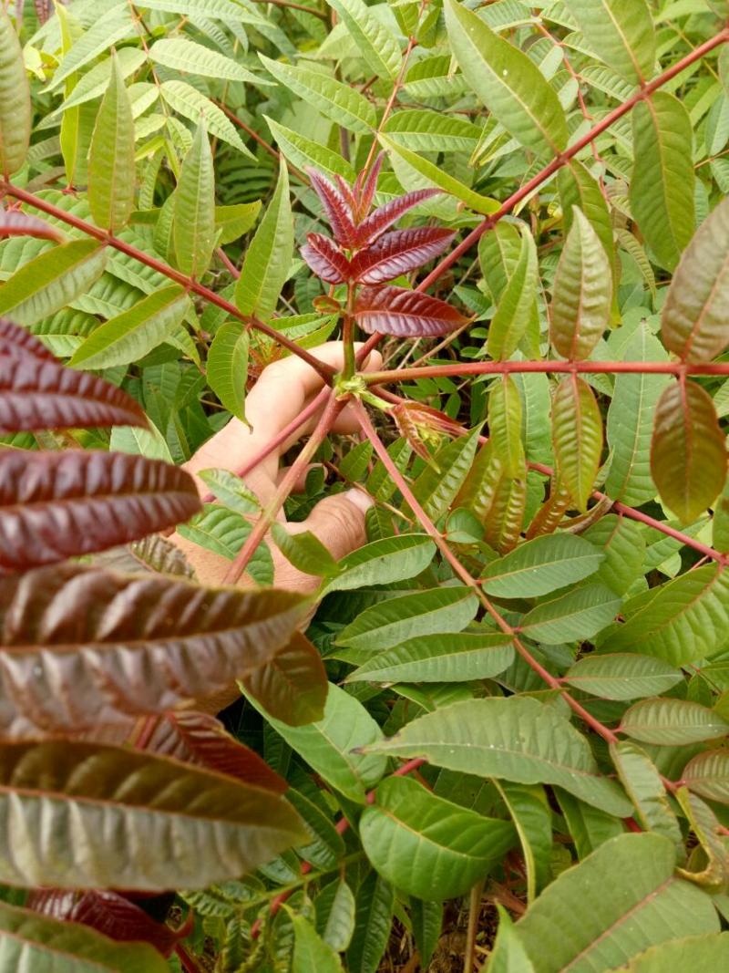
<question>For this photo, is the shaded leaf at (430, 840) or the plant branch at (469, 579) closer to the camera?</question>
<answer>the shaded leaf</answer>
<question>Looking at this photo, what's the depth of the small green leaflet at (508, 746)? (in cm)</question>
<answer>~45.1 centimeters</answer>
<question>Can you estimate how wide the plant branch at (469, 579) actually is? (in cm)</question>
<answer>~0.6 centimeters</answer>
